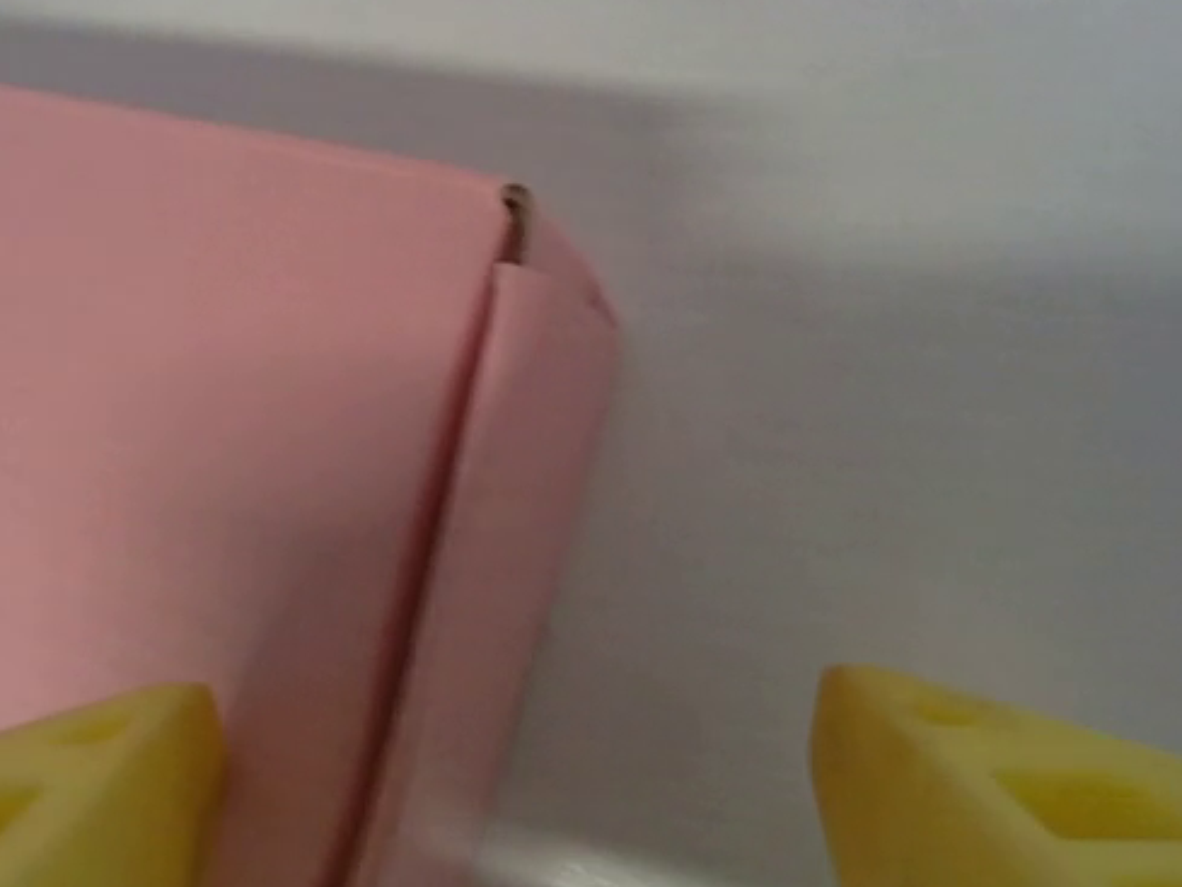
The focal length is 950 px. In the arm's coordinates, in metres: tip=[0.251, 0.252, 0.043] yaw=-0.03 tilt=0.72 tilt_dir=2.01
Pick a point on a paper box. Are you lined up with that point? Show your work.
Paper box: at (83, 450)
Going straight down, the gripper lands at: (592, 666)
Offset right in the image ≈ -0.045 m
Offset up in the image ≈ 0.026 m
Image right, in the arm's axes = (cos(yaw), sin(yaw)) = (cos(-0.03), sin(-0.03)) = (1.000, -0.030)
Image up, in the arm's axes = (-sin(yaw), cos(yaw)) = (0.030, 1.000)
Move = offset right × image right + offset up × image up = -0.045 × (1.000, -0.030) + 0.026 × (0.030, 1.000) = (-0.044, 0.027) m
New position = tip + move = (0.251, 0.252) + (-0.044, 0.027) = (0.207, 0.279) m
Distance to move = √((-0.044)² + 0.027²) = 0.052 m
Lined up (within 0.02 m)? 0.052 ≥ 0.02, so no
